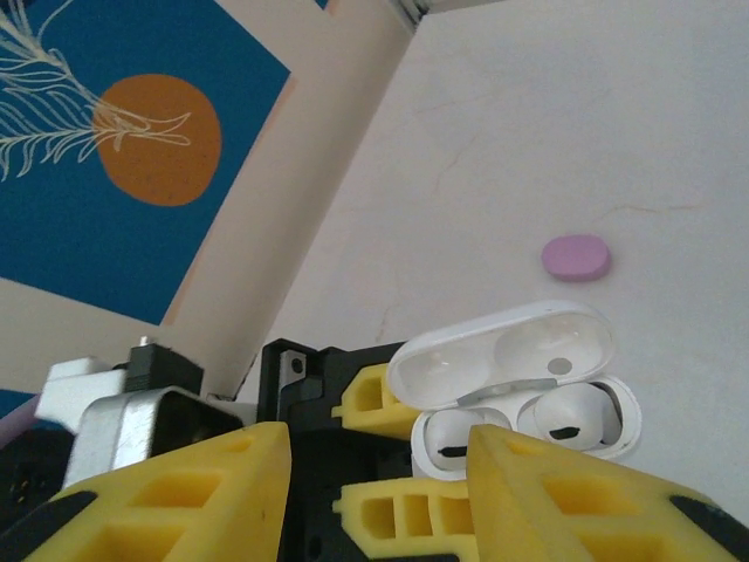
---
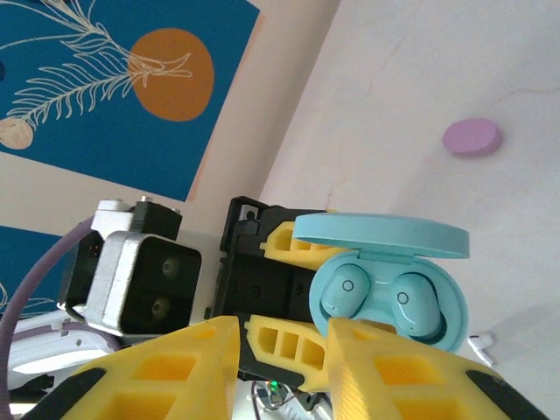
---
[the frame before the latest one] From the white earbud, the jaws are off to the left as seen in the photo.
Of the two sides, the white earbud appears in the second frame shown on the right.
